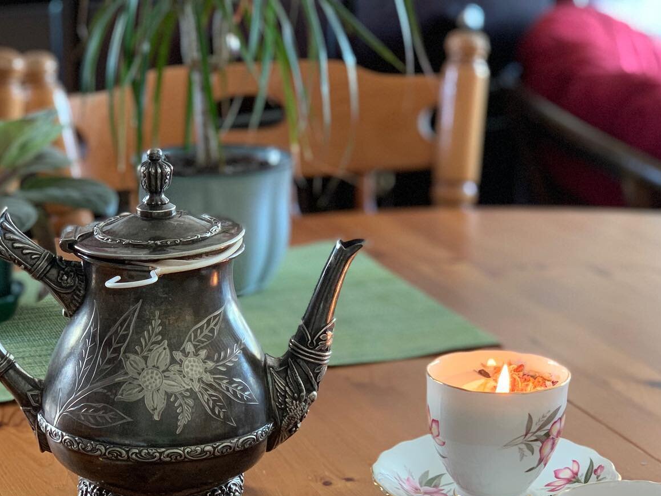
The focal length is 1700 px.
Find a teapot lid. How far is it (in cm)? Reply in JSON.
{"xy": [153, 225], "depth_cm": 89.7}
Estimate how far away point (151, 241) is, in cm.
88.8
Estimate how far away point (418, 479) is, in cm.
101.3
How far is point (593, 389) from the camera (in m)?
1.182
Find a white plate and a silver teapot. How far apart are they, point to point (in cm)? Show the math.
White plate: pixel (435, 484), depth: about 100.7 cm
Silver teapot: pixel (150, 357), depth: about 89.2 cm
Difference across the image: about 17.4 cm
Depth difference = 100.7 - 89.2 = 11.5 cm
Straight-line distance = sqrt(difference across the image^2 + depth difference^2) = sqrt(17.4^2 + 11.5^2) = 20.9 cm
